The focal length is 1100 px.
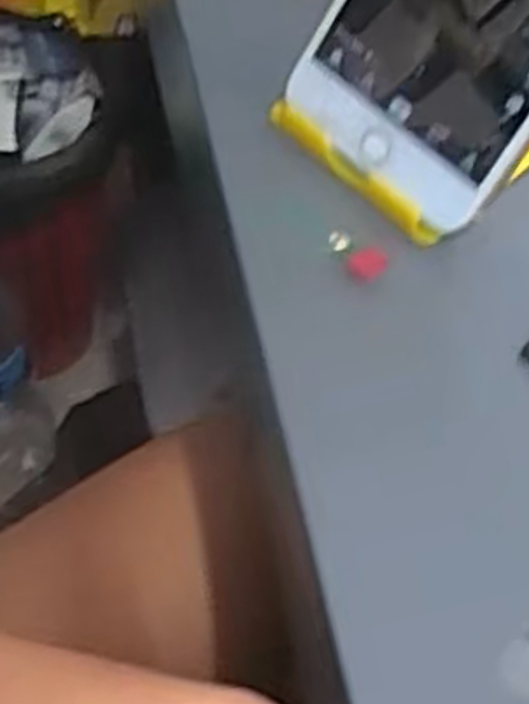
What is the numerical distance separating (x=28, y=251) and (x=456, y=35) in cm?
64.6

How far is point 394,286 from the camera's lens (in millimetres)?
319

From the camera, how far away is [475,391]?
11.96 inches

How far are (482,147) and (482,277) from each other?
0.127ft

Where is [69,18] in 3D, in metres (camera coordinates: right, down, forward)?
(-0.154, -0.264, 0.873)

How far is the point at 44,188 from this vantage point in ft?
2.672

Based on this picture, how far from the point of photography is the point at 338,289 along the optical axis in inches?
12.50

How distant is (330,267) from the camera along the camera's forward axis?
320mm

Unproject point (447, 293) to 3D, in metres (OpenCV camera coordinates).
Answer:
(0.054, -0.017, 0.320)

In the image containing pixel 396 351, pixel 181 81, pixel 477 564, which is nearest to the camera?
pixel 477 564

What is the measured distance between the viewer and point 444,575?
0.920 feet

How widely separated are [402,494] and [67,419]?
80.1 cm

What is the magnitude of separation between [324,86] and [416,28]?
0.034m

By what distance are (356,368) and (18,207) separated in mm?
566

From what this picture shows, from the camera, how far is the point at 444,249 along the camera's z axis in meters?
0.327

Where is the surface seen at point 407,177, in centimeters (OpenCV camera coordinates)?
(4.3, -5.2, 32.3)

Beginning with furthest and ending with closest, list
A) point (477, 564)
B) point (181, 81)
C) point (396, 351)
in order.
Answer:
point (181, 81) > point (396, 351) > point (477, 564)

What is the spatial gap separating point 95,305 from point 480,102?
0.838 m

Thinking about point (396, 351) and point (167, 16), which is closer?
point (396, 351)

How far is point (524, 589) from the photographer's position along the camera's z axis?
0.903 ft

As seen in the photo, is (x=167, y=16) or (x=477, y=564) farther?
(x=167, y=16)

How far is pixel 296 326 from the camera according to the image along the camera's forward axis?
316 millimetres

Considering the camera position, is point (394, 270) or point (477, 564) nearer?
point (477, 564)
